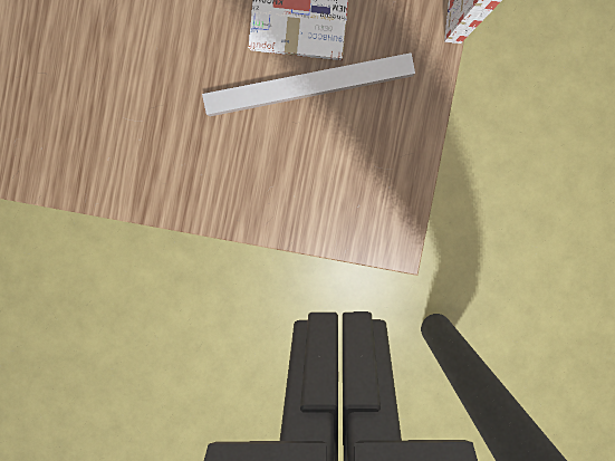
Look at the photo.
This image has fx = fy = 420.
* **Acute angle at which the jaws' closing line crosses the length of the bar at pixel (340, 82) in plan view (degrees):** 11°
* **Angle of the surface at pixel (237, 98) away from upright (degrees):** 90°
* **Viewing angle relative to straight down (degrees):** 8°
